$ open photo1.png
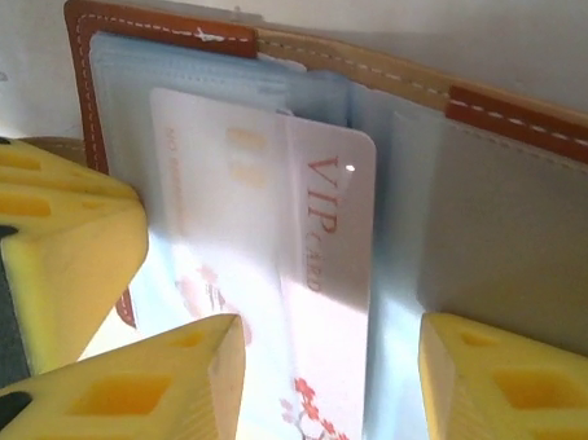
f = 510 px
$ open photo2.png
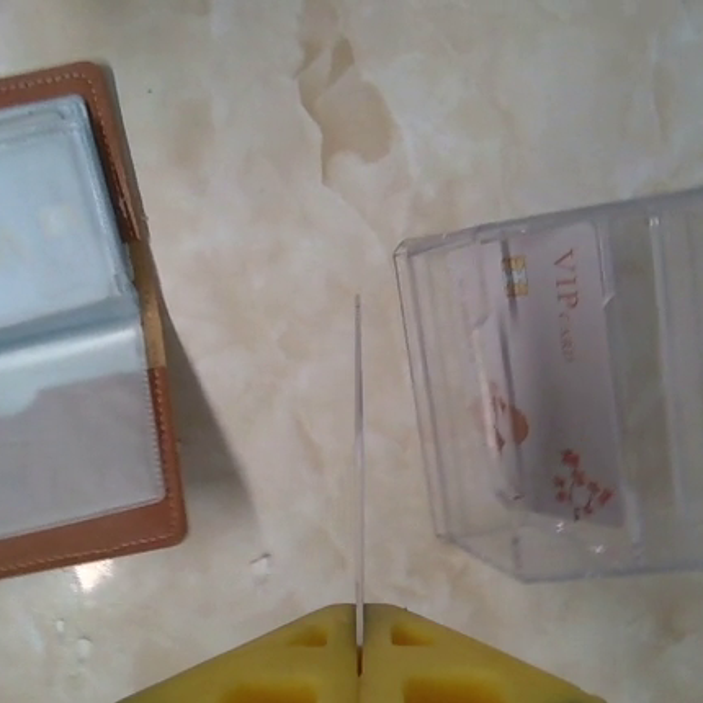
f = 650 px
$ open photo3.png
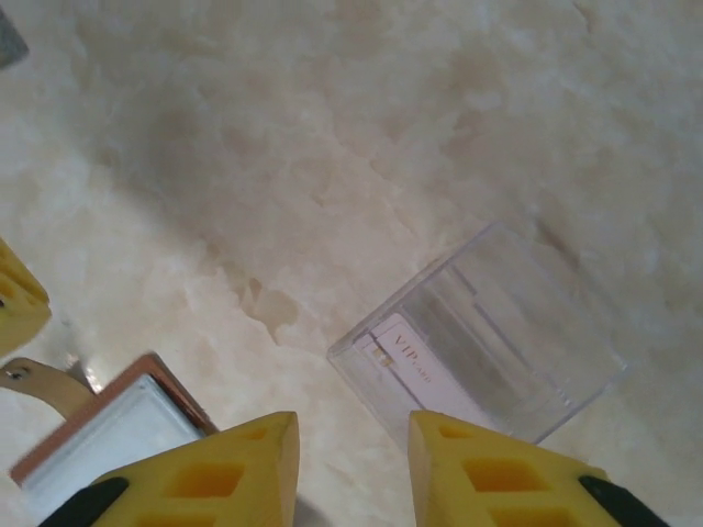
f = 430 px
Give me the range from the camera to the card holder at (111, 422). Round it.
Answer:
0.26 meters
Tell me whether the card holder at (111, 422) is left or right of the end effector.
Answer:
Left
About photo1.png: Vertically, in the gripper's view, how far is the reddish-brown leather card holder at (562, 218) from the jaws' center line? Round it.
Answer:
Up by 0.03 meters
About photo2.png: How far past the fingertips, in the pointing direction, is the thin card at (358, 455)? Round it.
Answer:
0.13 meters
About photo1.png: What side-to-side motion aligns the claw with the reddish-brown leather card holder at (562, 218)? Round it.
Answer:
Right by 0.04 meters
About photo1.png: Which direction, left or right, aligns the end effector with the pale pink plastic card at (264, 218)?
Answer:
Left
